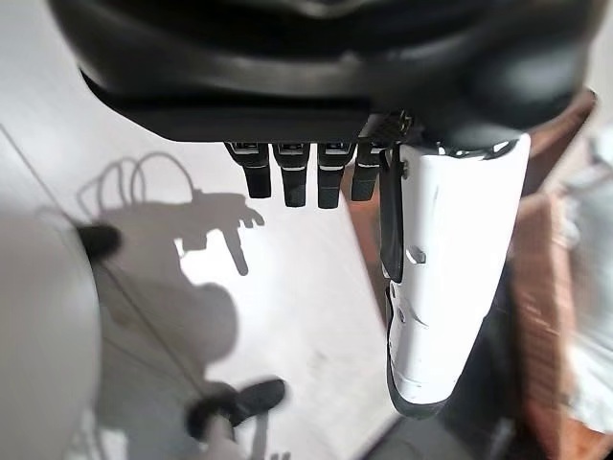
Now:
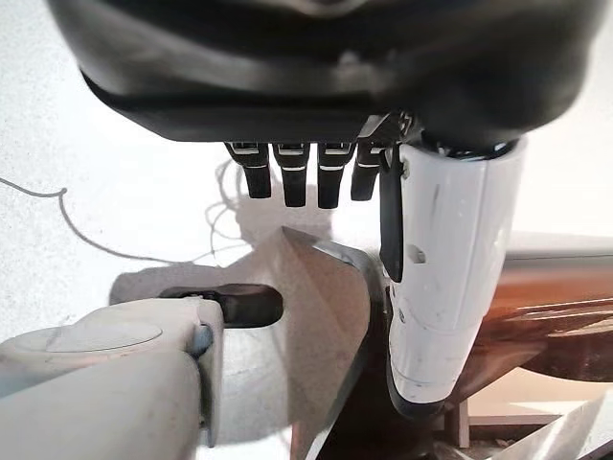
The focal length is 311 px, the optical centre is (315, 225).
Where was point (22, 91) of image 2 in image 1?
[89, 124]
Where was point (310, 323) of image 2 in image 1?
[373, 223]
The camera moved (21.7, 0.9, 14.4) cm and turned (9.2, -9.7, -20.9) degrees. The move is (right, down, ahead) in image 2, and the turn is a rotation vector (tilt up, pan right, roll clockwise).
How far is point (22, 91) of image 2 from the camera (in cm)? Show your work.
Same point in image 1: (89, 124)
Lens distortion: small
Without the rotation = (89, 124) rotated by (-9.2, 9.7, 20.9) degrees = (203, 128)
Shift in x = 203 − 22 = 181 px
Pixels from centre = 203 − 315 = -112 px
Depth = (focal length × move right − pixels from centre × move ahead) / shift = (311 × 21.7 − (-112) × 14.4) / 181 = (6748.7 − (-1612.8)) / 181 = 8361.5 / 181 = 46.2 cm
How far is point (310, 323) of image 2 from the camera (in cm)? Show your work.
Same point in image 1: (373, 223)
Lens distortion: small
Without the rotation = (373, 223) rotated by (-9.2, 9.7, 20.9) degrees = (418, 306)
Shift in x = 418 − 310 = 108 px
Pixels from centre = 418 − 315 = 103 px
Depth = (focal length × move right − pixels from centre × move ahead) / shift = (311 × 21.7 − 103 × 14.4) / 108 = (6748.7 − 1483.2) / 108 = 5265.5 / 108 = 48.8 cm
